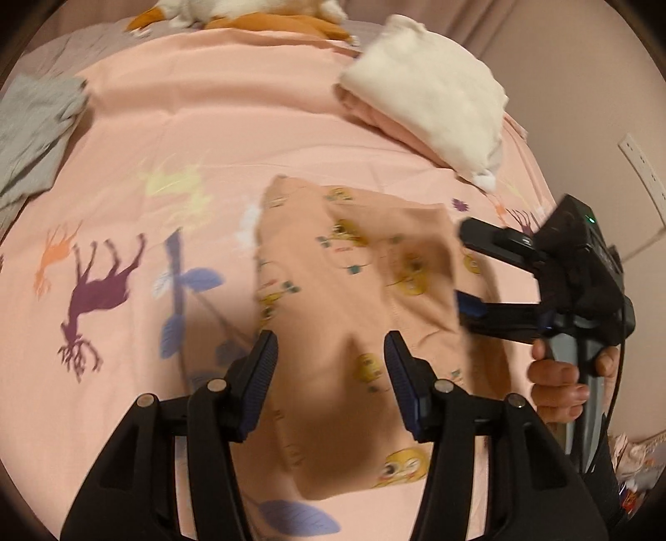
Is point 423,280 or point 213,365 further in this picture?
point 423,280

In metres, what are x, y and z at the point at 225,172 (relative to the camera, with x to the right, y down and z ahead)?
(-0.105, -0.097, 0.220)

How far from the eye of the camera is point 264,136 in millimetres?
260

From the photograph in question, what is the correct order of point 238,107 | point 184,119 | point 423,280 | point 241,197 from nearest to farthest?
point 423,280, point 241,197, point 184,119, point 238,107

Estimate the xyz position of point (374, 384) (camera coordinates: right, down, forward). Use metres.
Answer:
(0.023, 0.063, 0.133)

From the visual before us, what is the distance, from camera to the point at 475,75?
0.898 feet

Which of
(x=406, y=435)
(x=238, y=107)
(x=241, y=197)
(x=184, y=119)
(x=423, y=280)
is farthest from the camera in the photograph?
(x=238, y=107)

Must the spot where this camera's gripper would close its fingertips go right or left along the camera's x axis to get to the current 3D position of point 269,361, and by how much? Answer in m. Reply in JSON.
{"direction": "left", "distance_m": 0.027}

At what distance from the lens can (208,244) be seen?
0.183 metres

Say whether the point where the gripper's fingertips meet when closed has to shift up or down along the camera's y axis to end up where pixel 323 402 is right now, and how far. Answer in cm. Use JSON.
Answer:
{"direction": "down", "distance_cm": 3.5}

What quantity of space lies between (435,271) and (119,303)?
24.2 centimetres

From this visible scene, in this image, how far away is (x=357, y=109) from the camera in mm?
310

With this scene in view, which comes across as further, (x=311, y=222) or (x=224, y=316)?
(x=311, y=222)

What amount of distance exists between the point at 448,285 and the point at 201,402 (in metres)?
0.174

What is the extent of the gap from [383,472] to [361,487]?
0.048 feet

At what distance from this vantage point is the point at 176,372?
0.443ft

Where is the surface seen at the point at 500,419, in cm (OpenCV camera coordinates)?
(5.5, 4.9, 6.1)

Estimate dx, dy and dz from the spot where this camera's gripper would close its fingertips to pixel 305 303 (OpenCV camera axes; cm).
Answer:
(-1.7, -1.6, 2.4)

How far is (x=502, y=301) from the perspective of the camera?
0.838 feet

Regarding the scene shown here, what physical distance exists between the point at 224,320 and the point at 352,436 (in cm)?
11.2

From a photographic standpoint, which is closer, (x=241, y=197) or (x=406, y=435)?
(x=406, y=435)

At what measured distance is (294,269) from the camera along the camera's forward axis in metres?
0.167

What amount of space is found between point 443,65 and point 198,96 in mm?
352

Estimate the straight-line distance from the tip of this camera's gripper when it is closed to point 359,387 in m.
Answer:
0.032

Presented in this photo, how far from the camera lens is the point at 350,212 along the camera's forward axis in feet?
0.665

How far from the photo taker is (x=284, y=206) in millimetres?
194

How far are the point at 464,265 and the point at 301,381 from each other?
199 millimetres
